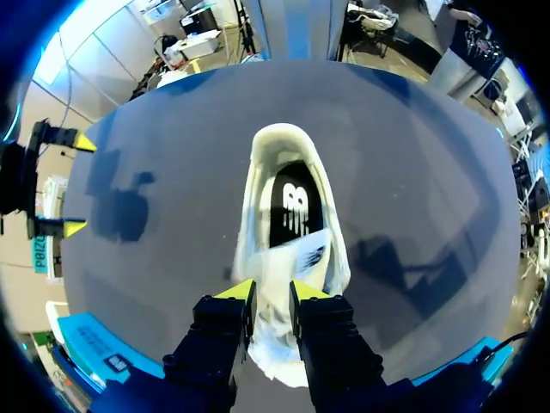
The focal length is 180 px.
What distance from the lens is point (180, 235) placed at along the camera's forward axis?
0.797 feet

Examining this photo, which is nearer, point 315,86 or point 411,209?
point 411,209

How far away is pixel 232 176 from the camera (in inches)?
9.72

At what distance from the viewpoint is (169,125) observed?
285mm

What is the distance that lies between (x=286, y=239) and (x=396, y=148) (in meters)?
0.223

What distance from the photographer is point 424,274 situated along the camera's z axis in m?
0.188

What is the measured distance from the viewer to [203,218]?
24.2cm

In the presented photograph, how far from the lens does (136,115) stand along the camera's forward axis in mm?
316

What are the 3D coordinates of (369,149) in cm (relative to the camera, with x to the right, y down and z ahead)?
(14.0, -9.0, 23.0)

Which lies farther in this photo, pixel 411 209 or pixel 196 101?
pixel 196 101

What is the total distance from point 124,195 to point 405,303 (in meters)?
0.525

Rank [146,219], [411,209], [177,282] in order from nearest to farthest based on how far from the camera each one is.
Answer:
[411,209], [177,282], [146,219]

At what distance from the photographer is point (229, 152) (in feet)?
0.835

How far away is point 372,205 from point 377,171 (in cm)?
5.1

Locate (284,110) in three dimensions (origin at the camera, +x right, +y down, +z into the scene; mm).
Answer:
(18, -158, 257)

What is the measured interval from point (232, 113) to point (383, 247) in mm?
308

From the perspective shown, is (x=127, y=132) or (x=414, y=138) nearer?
(x=414, y=138)

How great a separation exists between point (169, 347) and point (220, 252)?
0.219 metres

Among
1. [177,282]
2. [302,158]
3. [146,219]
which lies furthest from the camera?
[146,219]

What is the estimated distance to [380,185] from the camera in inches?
8.64

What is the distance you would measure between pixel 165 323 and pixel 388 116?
51.7cm

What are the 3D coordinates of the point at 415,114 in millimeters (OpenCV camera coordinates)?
(271, -184, 230)

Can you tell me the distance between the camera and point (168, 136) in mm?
280
